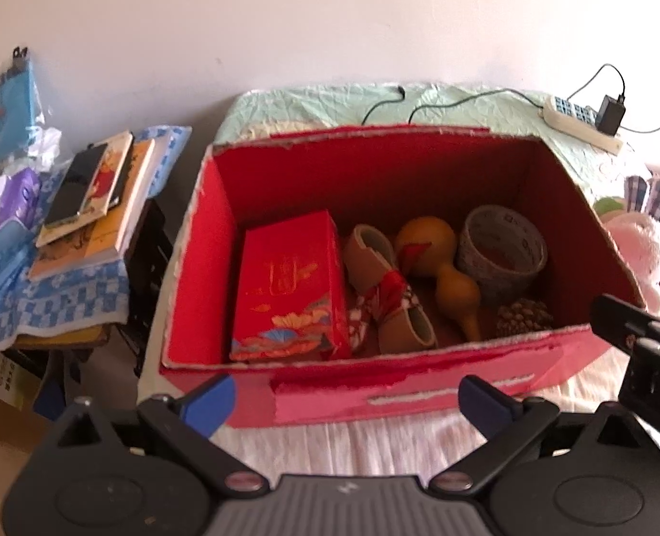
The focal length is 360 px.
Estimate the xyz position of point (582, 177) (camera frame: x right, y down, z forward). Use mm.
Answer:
(347, -134, 392)

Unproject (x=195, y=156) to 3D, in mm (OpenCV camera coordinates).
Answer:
(-271, -229, 661)

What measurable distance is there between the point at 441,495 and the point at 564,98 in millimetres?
759

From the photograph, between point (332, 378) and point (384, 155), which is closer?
point (332, 378)

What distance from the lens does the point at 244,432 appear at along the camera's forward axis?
25.6cm

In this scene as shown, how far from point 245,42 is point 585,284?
1.897 ft

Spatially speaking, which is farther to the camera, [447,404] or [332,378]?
[447,404]

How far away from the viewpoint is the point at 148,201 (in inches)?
18.15

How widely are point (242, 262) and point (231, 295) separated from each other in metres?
0.030

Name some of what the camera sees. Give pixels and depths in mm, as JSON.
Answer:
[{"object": "orange-brown double-bulbed gourd", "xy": [440, 270], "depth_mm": 302}, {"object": "small brown pine cone", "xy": [523, 315], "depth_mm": 260}, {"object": "open red cardboard box", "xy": [387, 394], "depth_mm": 204}, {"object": "round woven grey basket", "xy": [502, 256], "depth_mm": 330}]

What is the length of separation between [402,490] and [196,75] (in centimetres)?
65.8

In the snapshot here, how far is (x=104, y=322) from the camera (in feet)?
1.116

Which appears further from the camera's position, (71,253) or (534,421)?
(71,253)

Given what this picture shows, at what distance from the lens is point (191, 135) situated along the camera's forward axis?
62.3 centimetres

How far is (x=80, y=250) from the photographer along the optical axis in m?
0.376

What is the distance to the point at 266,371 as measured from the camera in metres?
0.163

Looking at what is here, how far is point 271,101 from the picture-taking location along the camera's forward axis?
539 millimetres

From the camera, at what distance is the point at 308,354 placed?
23.9 cm
